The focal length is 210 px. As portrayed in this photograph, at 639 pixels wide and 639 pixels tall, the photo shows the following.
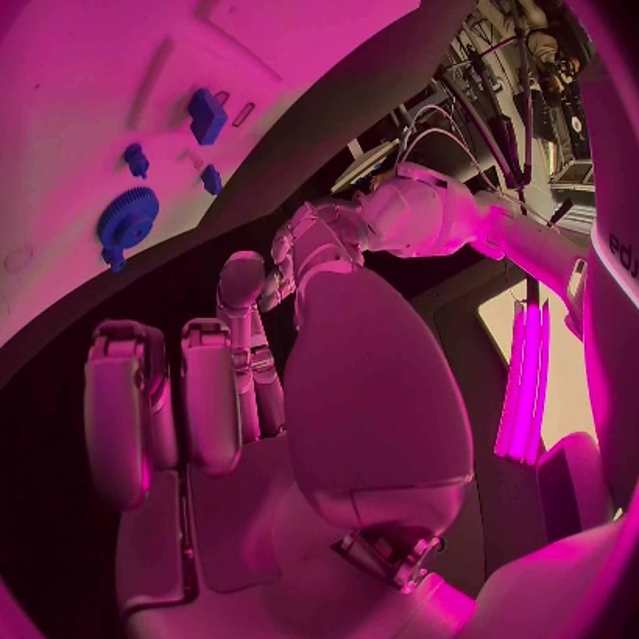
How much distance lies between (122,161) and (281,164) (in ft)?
1.01

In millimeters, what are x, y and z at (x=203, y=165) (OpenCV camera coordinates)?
(-117, -128, 172)

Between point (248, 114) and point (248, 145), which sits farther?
point (248, 145)

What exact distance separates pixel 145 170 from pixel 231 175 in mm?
167

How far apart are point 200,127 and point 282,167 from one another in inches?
12.34

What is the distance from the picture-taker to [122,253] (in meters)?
0.14

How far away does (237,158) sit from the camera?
0.21 metres

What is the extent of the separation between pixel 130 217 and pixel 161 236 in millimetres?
118

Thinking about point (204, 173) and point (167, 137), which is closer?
point (167, 137)

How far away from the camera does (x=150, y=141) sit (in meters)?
0.09

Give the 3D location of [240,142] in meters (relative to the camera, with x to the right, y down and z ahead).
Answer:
(-0.083, -0.157, 0.189)

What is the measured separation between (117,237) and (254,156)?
0.646 ft

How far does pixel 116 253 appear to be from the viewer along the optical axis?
0.14 m

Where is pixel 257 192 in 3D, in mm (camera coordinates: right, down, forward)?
(-127, -219, 404)

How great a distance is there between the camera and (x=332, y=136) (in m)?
0.38

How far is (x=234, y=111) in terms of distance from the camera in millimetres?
128

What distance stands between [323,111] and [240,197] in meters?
0.20

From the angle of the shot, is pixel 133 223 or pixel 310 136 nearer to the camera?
pixel 133 223

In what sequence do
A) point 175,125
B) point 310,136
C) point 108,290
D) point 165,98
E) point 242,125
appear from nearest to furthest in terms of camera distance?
1. point 165,98
2. point 175,125
3. point 242,125
4. point 108,290
5. point 310,136

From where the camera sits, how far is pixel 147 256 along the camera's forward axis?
242 millimetres

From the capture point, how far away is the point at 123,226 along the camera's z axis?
0.386 feet

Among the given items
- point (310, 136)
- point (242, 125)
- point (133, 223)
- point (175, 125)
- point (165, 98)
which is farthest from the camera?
point (310, 136)

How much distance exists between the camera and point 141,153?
3.47 inches
